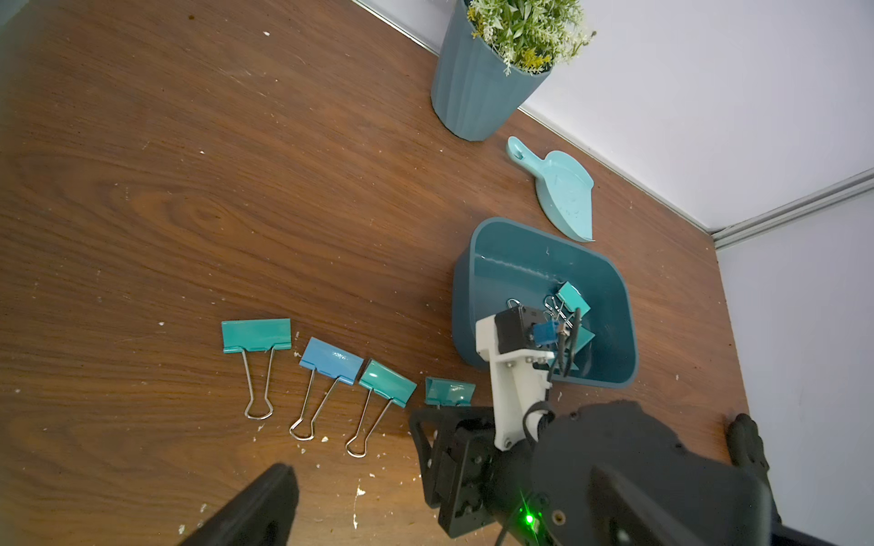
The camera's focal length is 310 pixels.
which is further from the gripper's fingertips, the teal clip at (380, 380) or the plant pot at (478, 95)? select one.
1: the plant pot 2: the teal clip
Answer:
1: the plant pot
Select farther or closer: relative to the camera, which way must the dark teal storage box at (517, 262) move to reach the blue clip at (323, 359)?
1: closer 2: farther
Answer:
1: closer
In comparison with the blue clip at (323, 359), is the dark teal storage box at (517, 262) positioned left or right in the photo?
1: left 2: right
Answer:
2: right
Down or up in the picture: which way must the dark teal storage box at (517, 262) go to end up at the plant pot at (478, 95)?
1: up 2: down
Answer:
1: up
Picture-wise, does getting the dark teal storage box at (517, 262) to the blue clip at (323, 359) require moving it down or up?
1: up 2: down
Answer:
2: down
